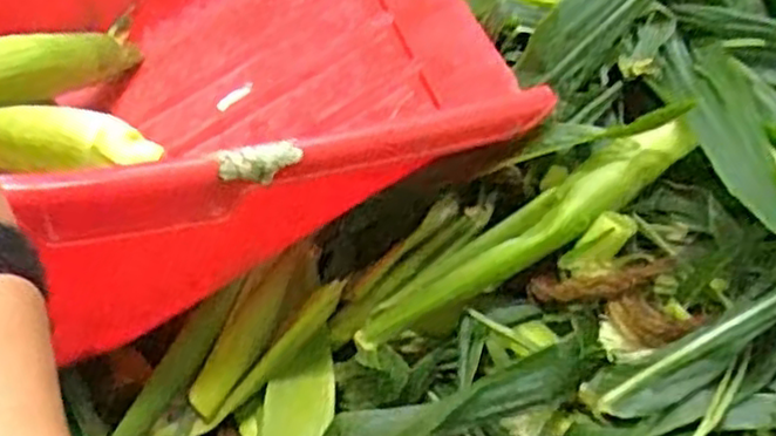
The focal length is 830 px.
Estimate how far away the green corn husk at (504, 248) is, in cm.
46.7
